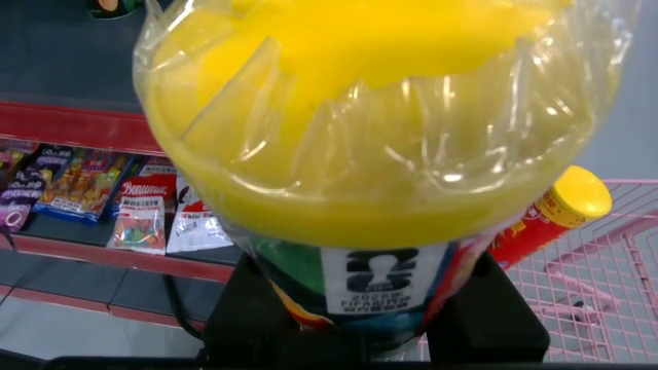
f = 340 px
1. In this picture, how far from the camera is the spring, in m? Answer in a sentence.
The camera can't see the spring from here.
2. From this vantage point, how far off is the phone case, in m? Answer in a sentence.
I don't see the phone case anywhere in the frame.
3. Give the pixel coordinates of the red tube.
550,211
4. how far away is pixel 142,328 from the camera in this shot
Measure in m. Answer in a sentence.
Pixel 142,328 sits 1.042 meters from the camera.
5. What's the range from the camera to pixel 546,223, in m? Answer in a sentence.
The image puts pixel 546,223 at a depth of 0.408 meters.
